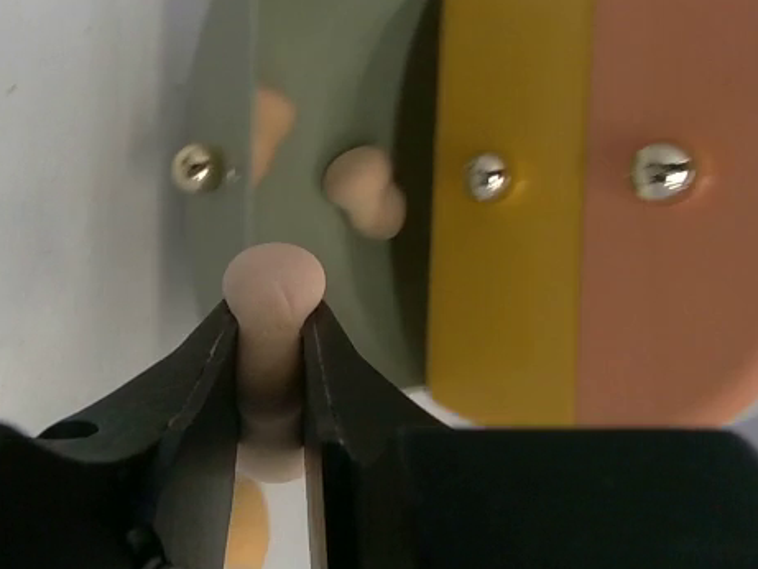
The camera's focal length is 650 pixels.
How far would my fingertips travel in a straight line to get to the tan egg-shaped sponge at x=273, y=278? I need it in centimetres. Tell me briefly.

Measured at the fingertips, my distance to the tan egg-shaped sponge at x=273, y=278 is 2.3 centimetres.

